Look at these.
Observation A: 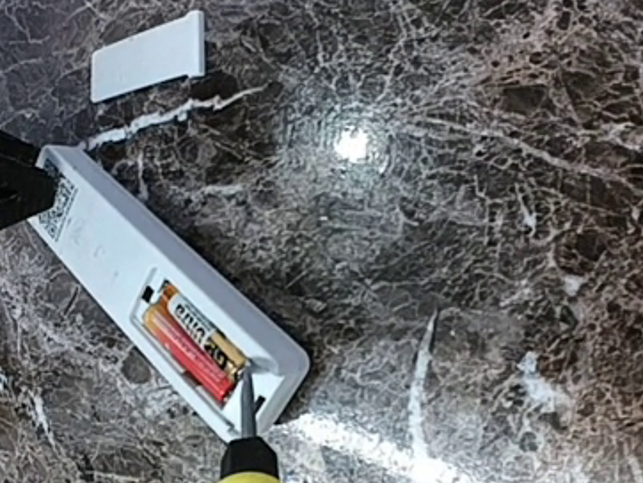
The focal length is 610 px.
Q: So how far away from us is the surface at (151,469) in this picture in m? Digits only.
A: 0.230
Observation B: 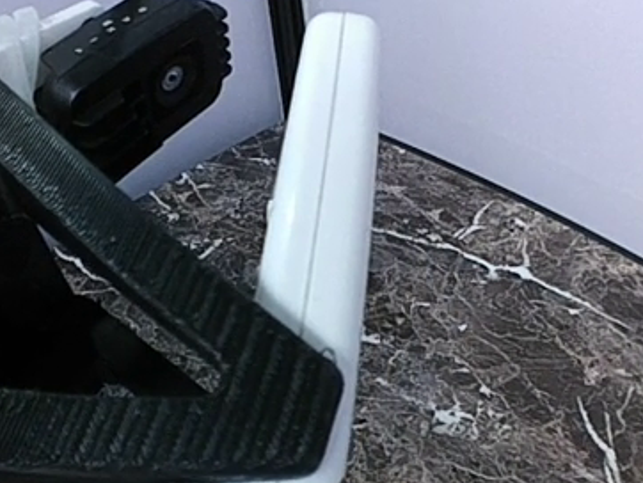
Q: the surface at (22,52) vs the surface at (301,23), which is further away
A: surface at (301,23)
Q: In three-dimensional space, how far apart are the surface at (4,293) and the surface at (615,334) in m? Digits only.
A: 0.443
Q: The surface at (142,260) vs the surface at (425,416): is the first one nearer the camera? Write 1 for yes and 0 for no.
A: 1
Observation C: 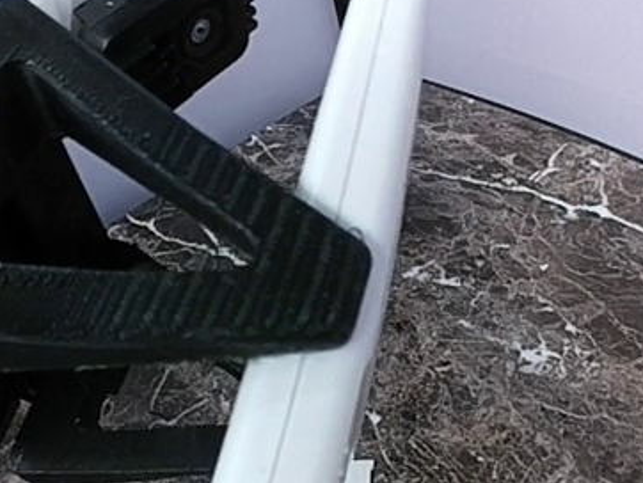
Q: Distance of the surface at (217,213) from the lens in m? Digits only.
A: 0.081
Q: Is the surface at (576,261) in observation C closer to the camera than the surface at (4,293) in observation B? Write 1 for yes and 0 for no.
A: 0
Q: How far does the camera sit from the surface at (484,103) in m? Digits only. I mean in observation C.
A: 0.619
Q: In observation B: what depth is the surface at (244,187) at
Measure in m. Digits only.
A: 0.617
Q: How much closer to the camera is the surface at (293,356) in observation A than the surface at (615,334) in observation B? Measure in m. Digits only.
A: 0.251
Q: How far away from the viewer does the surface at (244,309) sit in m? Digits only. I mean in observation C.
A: 0.073
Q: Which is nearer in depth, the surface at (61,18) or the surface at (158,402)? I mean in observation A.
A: surface at (158,402)
